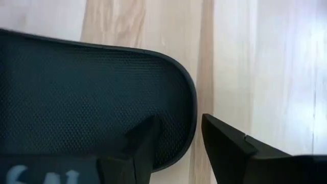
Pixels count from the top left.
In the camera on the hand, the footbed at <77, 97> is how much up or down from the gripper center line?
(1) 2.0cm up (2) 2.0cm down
1
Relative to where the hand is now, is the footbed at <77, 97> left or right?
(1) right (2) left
2
